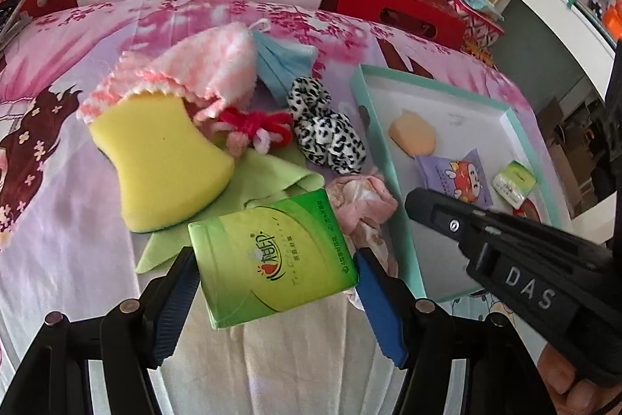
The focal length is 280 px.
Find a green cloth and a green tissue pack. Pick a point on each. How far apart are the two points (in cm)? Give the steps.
Green cloth: at (261, 180), depth ≈ 19.4 cm
Green tissue pack: at (281, 256), depth ≈ 10.6 cm
Offset in the image plane ≈ 3.2 cm
Depth offset = 19.4 - 10.6 = 8.8 cm
Straight-line distance = sqrt(offset in the image plane^2 + depth offset^2) = sqrt(3.2^2 + 8.8^2) = 9.4 cm
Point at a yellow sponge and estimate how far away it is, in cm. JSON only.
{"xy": [171, 172], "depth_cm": 15.7}
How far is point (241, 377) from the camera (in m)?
0.138
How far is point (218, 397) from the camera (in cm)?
12.9
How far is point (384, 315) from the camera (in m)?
0.078
